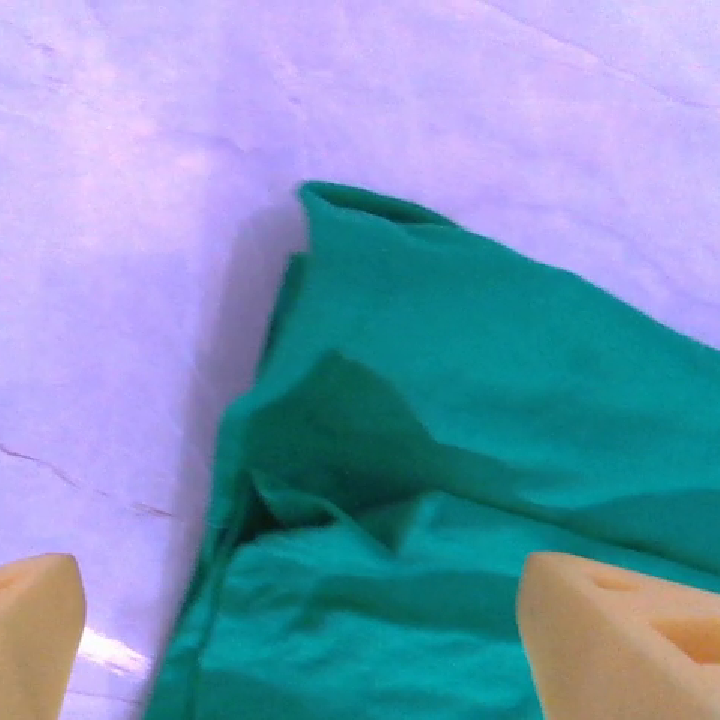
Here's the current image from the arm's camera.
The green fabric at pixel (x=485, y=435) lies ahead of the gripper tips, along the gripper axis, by 6.7 centimetres.
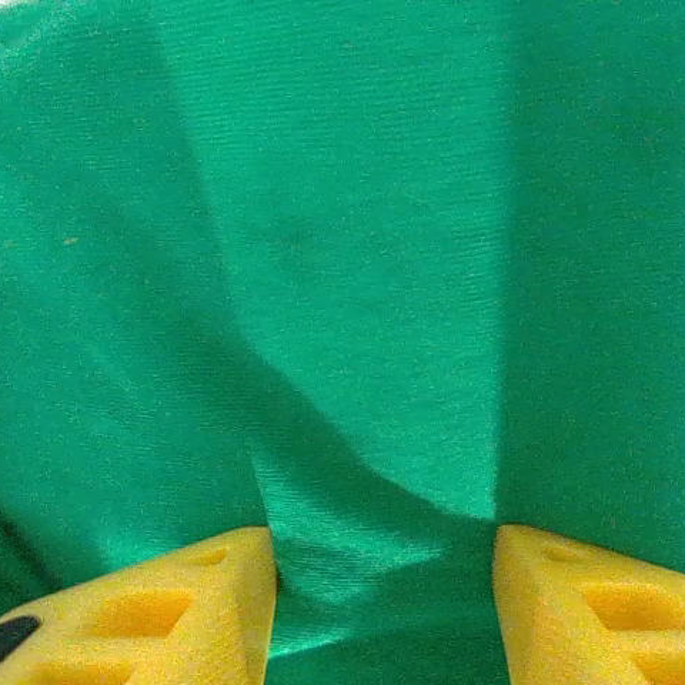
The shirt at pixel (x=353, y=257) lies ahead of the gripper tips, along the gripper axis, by 1.0 centimetres.
